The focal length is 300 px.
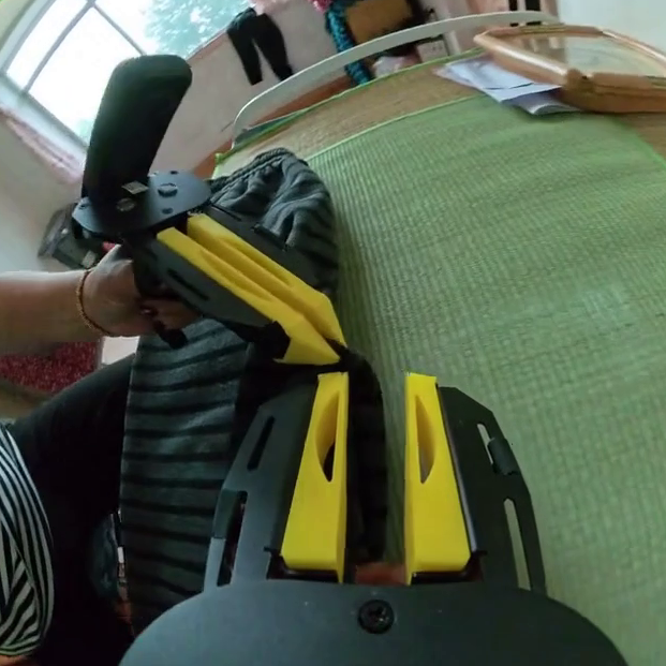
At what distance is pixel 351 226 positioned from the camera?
0.319 meters

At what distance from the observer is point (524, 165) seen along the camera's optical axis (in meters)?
0.255

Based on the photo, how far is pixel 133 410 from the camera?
301 mm

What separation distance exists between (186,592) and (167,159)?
10.966 feet

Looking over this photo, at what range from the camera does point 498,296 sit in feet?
0.666

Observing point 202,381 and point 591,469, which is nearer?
point 591,469

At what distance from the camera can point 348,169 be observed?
1.264 feet

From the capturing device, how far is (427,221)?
27.3 centimetres

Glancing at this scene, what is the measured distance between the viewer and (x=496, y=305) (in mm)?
201

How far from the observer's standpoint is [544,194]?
0.745 feet

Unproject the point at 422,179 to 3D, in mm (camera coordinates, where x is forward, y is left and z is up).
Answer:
(309, -93, 174)

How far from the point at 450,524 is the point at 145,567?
13.02 inches

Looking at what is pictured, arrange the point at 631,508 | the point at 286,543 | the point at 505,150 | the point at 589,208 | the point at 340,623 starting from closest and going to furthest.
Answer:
the point at 340,623, the point at 286,543, the point at 631,508, the point at 589,208, the point at 505,150

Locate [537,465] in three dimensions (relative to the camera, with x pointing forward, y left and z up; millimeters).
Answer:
(138, -120, -75)

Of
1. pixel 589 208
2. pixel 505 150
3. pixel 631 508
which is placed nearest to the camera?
pixel 631 508

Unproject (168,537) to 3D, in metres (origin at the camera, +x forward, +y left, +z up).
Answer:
(0.224, 0.166, -0.184)

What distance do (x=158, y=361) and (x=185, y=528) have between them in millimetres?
186

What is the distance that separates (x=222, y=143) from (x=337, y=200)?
9.429 feet

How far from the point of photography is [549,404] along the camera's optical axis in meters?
0.151

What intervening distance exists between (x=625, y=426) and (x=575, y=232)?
163mm

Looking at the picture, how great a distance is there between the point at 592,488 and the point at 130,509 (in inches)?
15.99

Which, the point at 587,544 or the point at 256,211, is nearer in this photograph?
the point at 587,544
